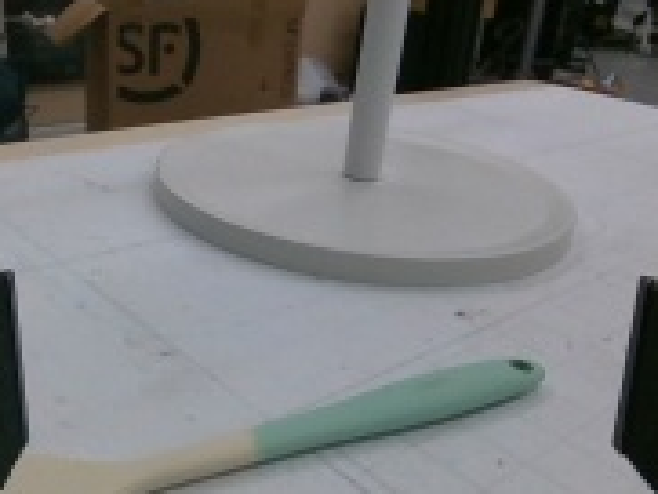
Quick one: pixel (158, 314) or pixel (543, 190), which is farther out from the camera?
pixel (543, 190)
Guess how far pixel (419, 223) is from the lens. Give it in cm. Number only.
35.5
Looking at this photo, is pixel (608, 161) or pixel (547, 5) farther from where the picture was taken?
pixel (547, 5)
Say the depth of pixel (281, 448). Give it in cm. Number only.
20.8
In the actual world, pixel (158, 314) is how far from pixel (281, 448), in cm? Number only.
8.4
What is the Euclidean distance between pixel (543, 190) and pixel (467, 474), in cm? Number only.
24.2
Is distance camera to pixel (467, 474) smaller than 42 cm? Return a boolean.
true
